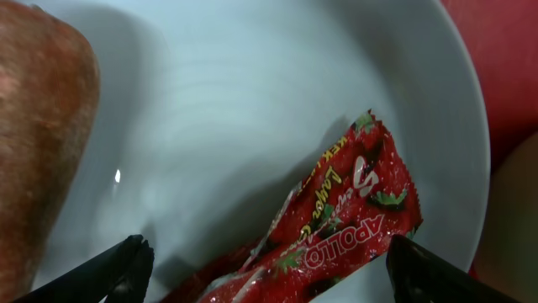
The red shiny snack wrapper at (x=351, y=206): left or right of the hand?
right

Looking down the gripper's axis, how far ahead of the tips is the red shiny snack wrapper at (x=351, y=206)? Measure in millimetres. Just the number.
6

